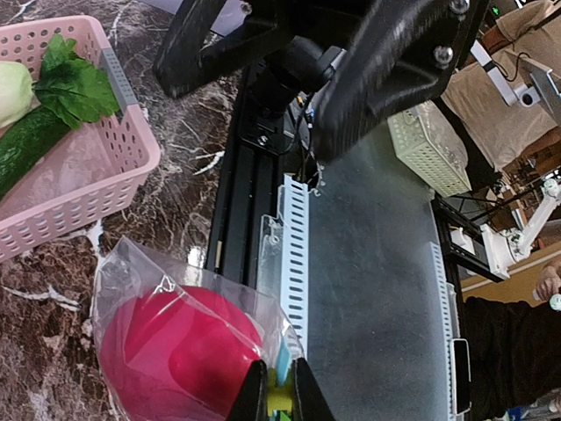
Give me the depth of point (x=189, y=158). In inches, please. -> It's roughly 13.0 in from the lens.
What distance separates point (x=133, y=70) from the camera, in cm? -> It's 33.5 cm away.
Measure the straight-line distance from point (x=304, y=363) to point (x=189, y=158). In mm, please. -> It's about 289 mm.
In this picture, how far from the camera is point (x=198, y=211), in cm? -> Roughly 30.9 cm.
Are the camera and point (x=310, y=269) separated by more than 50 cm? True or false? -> false
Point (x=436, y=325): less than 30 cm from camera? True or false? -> false
